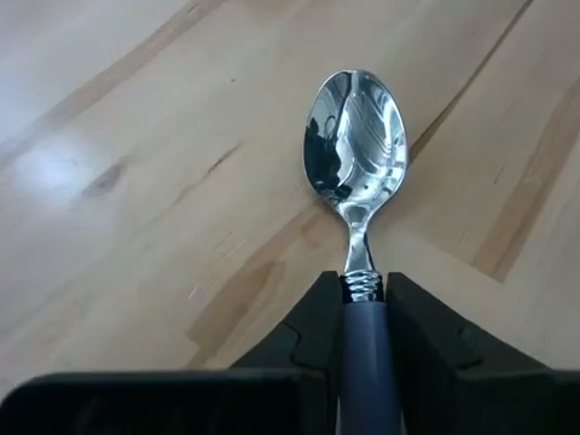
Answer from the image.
The distance between the lens and point (53, 164) is 150 millimeters.
Seen from the camera, the spoon seen at (353, 127) lies at a depth of 121 millimeters.
Point (9, 369) is at a depth of 114 millimeters.
Between point (354, 297) and point (515, 201), the more distant from the lens is point (515, 201).
Checking point (494, 221) against point (436, 335), the one with less depth is point (436, 335).
The distance from point (354, 297) to the spoon seen at (353, 127) is 54 millimeters.
